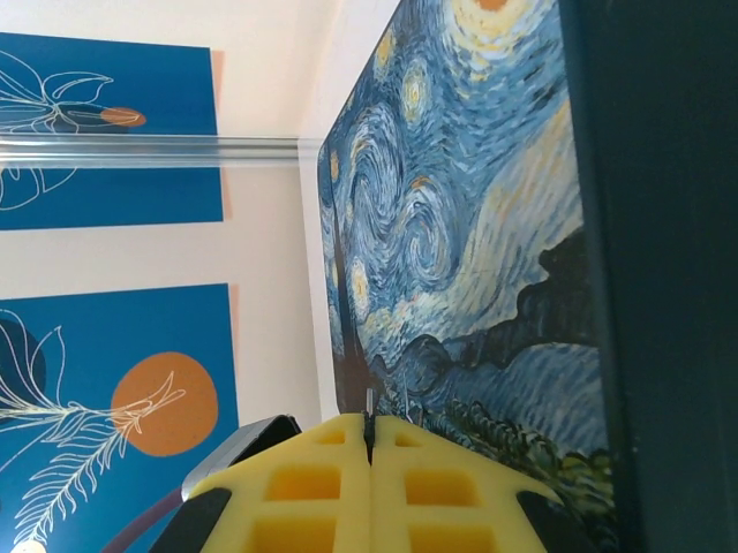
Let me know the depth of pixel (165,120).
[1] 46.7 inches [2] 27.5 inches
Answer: 2
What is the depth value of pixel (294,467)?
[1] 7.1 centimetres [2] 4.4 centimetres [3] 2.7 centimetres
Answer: 1
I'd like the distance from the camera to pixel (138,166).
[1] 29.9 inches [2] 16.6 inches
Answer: 1
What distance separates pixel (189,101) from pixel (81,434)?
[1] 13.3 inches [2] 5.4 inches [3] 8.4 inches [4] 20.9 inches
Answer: 4
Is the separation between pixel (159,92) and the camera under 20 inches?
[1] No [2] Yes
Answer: 1
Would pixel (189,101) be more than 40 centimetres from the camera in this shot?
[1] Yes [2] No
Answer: 1
